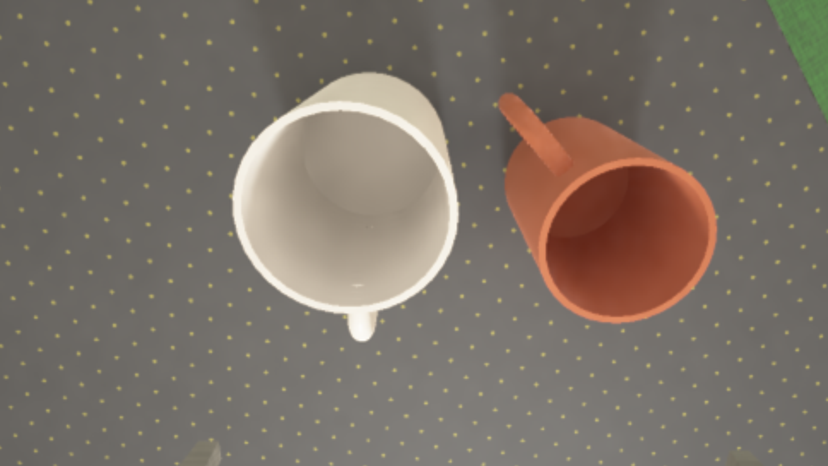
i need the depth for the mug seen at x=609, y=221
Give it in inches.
About 12.8 in
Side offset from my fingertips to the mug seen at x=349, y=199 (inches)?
Left by 2.2 in
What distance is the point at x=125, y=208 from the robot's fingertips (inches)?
About 11.8 in
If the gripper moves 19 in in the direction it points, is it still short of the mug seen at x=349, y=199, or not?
Nope
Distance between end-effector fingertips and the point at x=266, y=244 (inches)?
About 5.9 in
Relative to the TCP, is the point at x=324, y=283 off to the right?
Nope
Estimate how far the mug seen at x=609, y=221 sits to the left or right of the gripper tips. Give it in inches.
Right by 3.9 in
